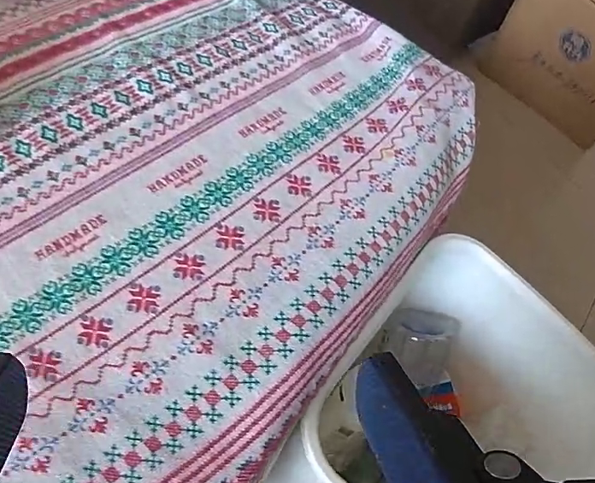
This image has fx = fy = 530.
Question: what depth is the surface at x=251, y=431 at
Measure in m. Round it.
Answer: 0.21 meters

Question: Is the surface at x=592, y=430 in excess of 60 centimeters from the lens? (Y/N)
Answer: N

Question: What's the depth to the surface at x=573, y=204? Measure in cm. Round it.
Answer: 98 centimeters

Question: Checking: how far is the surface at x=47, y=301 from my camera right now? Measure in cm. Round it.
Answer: 22 centimeters

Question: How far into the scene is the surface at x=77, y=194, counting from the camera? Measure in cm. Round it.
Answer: 25 centimeters

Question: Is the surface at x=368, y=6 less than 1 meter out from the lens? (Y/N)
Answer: Y

